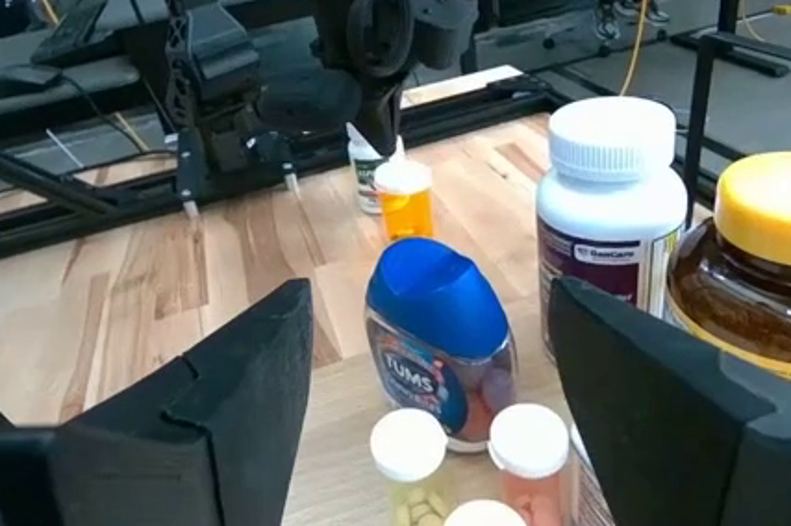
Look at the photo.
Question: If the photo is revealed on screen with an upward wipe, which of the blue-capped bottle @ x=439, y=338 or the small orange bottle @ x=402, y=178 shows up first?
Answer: the blue-capped bottle

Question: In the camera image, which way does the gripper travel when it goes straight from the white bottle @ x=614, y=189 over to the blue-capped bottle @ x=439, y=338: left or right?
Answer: left

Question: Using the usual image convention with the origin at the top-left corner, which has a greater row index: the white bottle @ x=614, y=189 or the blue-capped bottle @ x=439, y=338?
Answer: the blue-capped bottle

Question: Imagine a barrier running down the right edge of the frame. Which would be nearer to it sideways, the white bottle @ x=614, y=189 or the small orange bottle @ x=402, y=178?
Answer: the white bottle

